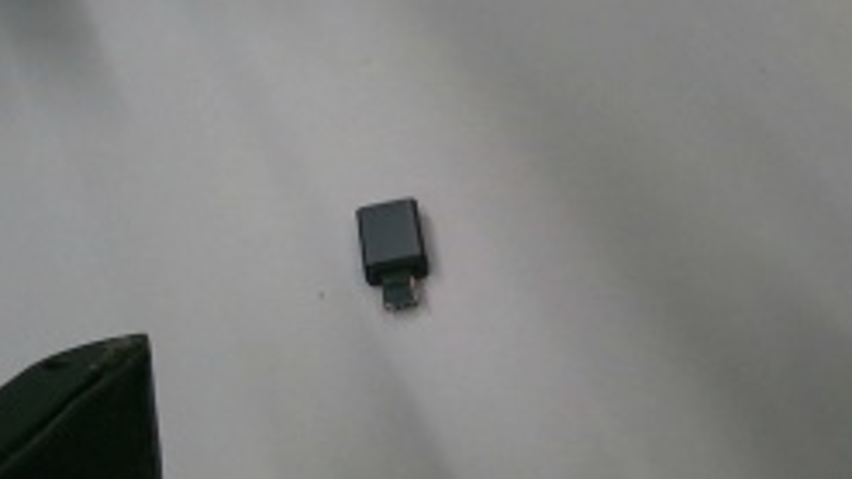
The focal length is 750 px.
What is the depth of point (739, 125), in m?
0.188
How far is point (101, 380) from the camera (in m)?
0.075
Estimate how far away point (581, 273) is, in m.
0.172
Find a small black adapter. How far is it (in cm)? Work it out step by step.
Location: (391, 225)
Edges: (362, 262), (426, 249)
Apparent size = sqrt((426 - 362)**2 + (262 - 249)**2) = 65 px
Actual size ~ 1.5 cm
Distance from the camera = focal length * actual size / apparent size = 750 * 1.5 / 65 = 17.3 cm
